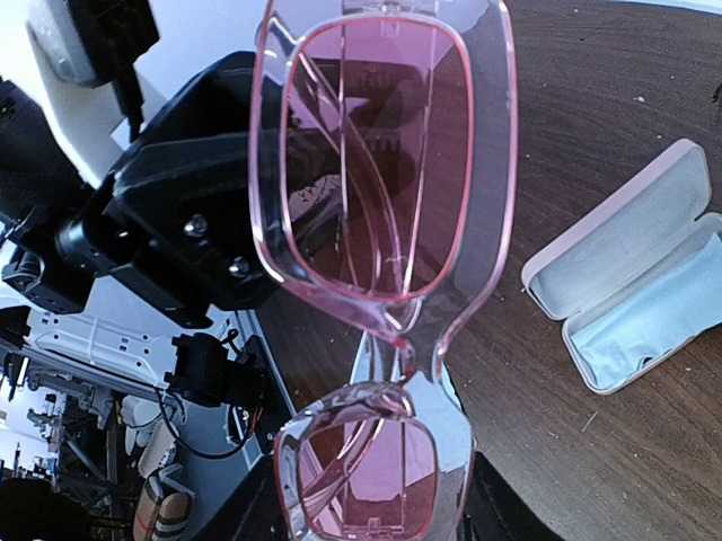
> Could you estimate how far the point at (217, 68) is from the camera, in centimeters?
12.2 centimeters
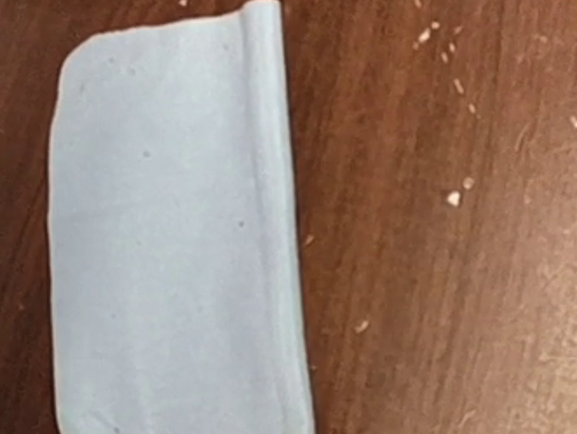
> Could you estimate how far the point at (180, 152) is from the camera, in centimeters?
15.9 centimeters
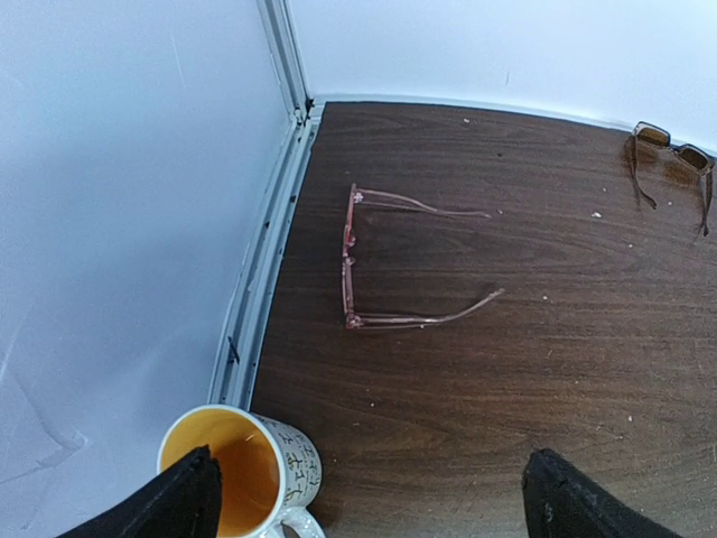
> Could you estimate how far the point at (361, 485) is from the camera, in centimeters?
29.0 centimeters
